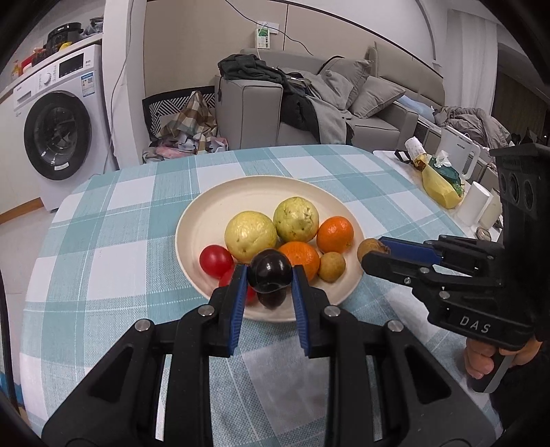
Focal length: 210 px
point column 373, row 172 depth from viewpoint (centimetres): 39.3
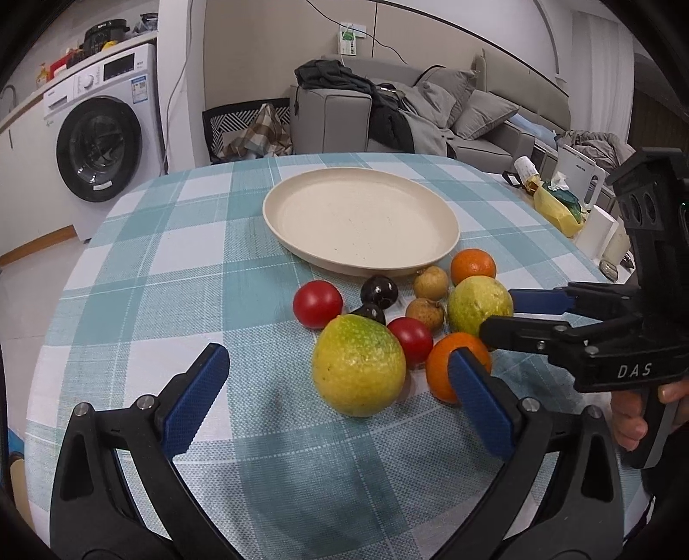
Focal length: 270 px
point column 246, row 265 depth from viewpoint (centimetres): 21.9
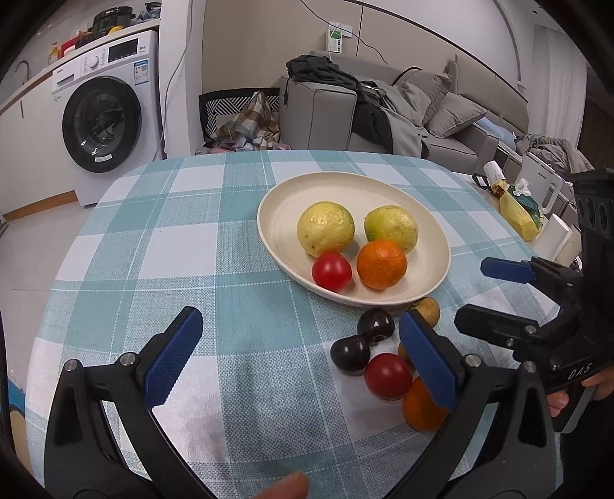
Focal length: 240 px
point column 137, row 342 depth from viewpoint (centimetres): 13.4
